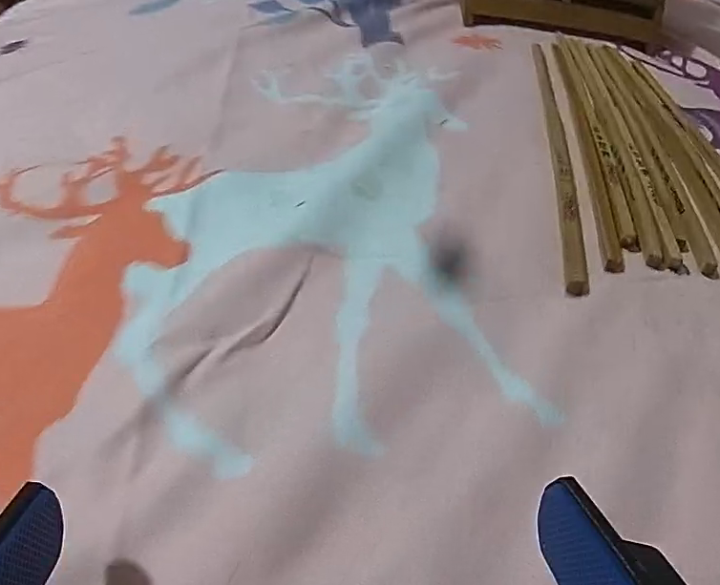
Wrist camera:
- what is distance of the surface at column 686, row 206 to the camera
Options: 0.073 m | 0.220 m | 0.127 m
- 0.220 m
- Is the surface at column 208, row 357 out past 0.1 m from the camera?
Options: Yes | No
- Yes
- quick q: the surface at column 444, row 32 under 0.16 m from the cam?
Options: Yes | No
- No
